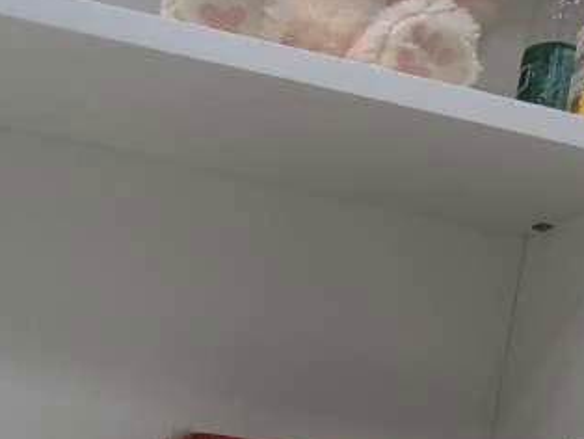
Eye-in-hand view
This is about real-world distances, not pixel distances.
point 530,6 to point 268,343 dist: 15 inches
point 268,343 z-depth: 23 inches
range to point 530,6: 26 inches
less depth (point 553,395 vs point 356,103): point 356,103
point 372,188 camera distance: 22 inches
